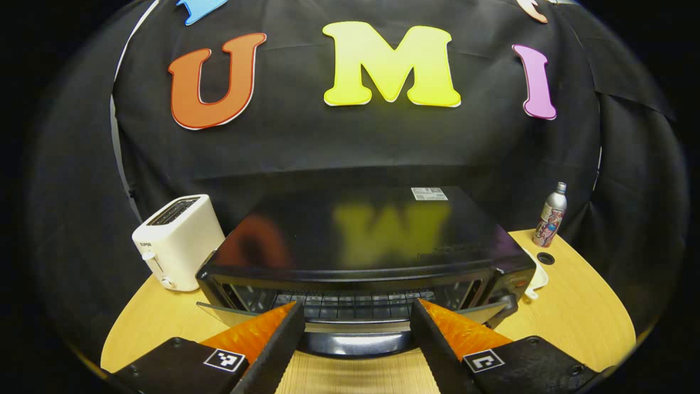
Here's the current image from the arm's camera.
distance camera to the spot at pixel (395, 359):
23.4 cm
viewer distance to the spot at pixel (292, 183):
60.8 cm
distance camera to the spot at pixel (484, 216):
25.3 cm
